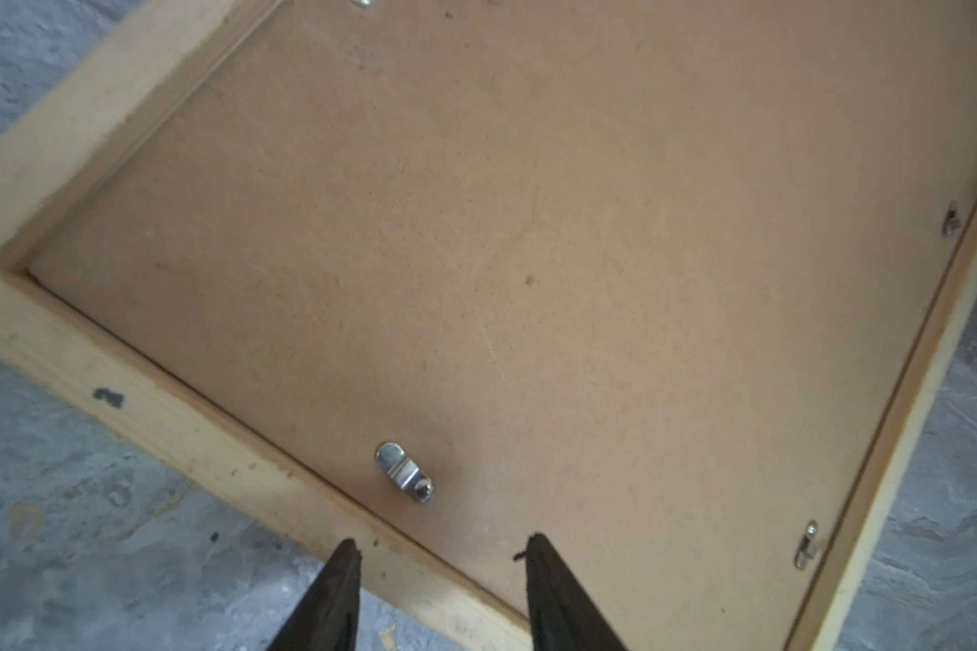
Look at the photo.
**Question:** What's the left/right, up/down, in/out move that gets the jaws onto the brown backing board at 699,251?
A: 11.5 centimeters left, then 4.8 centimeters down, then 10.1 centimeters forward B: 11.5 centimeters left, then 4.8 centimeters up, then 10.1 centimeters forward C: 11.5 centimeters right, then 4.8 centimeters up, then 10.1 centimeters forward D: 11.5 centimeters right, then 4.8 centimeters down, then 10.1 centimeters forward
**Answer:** C: 11.5 centimeters right, then 4.8 centimeters up, then 10.1 centimeters forward

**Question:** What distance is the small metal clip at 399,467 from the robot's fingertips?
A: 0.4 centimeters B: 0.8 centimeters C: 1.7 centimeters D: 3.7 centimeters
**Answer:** D: 3.7 centimeters

